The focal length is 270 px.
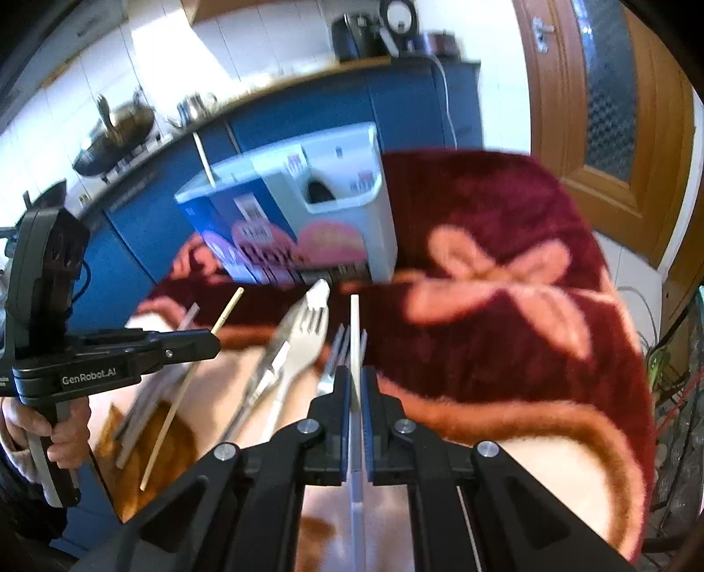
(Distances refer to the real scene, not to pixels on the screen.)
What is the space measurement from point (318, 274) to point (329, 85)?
729mm

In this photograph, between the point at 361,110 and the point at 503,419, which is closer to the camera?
the point at 503,419

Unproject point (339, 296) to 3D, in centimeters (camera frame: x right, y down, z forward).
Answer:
(-1.1, -0.7, 21.5)

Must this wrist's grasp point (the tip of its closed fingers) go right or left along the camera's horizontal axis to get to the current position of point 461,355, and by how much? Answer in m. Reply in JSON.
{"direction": "right", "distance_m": 0.066}

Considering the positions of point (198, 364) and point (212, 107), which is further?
point (212, 107)

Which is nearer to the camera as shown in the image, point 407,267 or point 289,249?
point 289,249

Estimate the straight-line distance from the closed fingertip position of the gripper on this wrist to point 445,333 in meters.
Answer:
0.07

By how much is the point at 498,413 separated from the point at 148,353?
19.6cm

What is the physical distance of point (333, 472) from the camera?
0.07 meters

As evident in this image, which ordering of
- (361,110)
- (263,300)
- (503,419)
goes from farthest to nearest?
(361,110) > (263,300) > (503,419)

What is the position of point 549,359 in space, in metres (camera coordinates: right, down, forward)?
(0.123, 0.034, 0.133)

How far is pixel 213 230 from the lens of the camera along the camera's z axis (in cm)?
21.3

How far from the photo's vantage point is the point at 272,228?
0.620 feet

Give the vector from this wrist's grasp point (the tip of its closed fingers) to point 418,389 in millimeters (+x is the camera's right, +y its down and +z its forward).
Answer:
(37, 13, 20)

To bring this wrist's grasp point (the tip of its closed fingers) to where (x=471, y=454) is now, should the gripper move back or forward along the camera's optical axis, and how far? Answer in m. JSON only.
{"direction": "back", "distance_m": 0.062}

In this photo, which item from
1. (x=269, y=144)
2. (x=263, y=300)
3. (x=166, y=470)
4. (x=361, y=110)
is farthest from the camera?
(x=361, y=110)

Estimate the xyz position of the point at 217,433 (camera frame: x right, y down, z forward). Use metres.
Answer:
(-0.097, 0.092, 0.160)

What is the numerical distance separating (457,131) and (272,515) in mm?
1412

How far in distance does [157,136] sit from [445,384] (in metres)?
1.01

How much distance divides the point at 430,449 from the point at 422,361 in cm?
9.4

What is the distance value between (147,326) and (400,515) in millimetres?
345

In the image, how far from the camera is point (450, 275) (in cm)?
22.8

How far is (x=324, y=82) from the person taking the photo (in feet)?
1.92

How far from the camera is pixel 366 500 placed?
11.4cm

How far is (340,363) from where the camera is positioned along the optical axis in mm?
168

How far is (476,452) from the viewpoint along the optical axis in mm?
65

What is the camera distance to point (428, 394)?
0.15m
